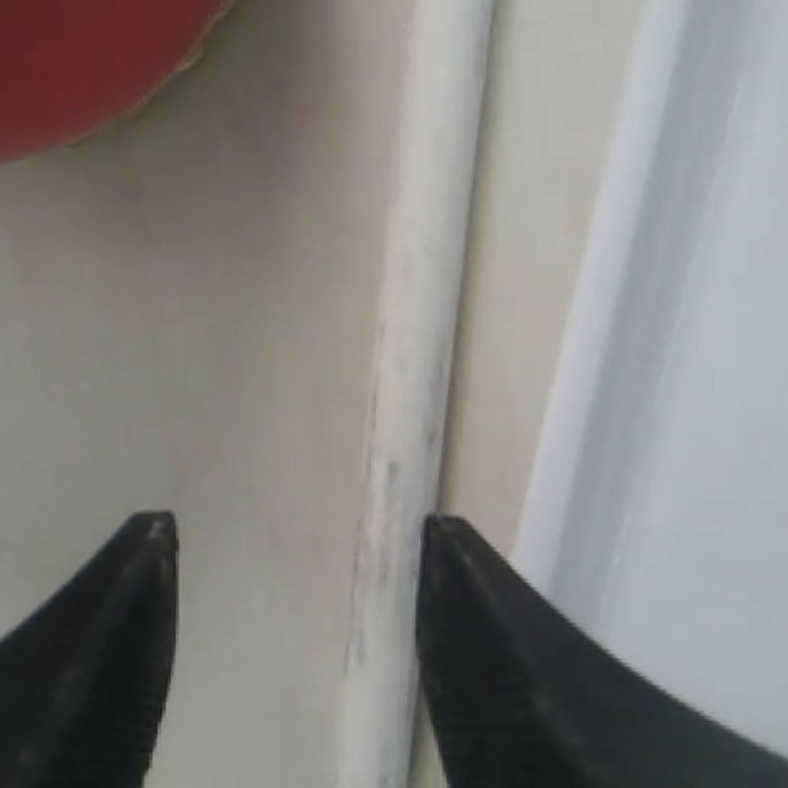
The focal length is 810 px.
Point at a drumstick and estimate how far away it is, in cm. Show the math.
Location: (424, 329)
Edge pixels: (373, 389), (446, 397)
Size in pixels = √((446 − 373)² + (397 − 389)²) = 73 px
Real size ≈ 1.4 cm
Distance from the camera = focal length × real size ÷ size in pixels = 810 × 1.4 ÷ 73 = 15.5 cm
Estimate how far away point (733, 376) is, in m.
0.131
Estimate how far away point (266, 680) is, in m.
0.171
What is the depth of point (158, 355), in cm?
17.5
